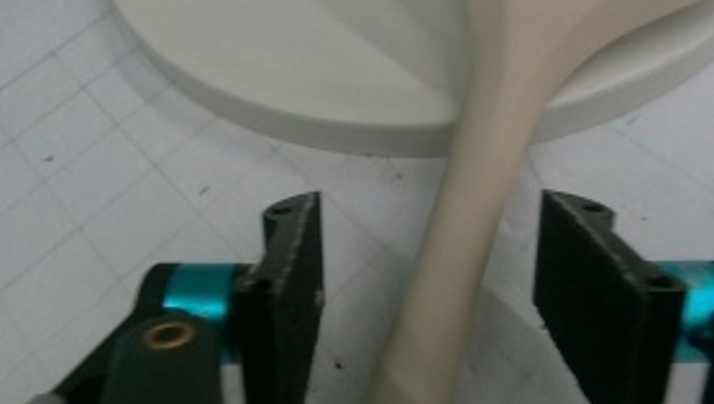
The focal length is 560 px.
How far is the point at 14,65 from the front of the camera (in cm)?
17.0

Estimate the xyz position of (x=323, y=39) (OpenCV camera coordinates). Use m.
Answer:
(-0.008, -0.040, 0.139)

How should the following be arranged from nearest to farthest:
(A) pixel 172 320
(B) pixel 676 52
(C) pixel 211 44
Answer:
(A) pixel 172 320 → (B) pixel 676 52 → (C) pixel 211 44

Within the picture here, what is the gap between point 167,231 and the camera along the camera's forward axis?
0.439 feet

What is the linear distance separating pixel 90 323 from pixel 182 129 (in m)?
0.053

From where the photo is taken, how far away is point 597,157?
124 mm

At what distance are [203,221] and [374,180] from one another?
0.137ft

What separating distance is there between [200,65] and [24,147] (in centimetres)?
5.6

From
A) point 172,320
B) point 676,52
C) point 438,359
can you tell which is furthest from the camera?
point 676,52

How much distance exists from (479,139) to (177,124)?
8.1 centimetres

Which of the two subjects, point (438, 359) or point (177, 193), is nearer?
point (438, 359)

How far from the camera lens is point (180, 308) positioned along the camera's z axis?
7.5 cm

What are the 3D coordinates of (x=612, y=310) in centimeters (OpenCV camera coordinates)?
(3.3, 1.4, 6.9)

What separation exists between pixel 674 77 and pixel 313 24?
8.7 cm

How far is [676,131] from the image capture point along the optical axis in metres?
0.123

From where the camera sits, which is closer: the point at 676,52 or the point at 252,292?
the point at 252,292

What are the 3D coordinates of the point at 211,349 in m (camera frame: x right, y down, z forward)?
(-0.017, 0.017, 0.064)

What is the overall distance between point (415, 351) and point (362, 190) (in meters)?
0.050

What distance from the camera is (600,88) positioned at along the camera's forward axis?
0.394 ft

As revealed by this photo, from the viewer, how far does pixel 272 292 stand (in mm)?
71

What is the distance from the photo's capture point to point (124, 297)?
0.128m

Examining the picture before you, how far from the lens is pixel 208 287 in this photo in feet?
0.254

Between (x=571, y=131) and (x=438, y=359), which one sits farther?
(x=571, y=131)
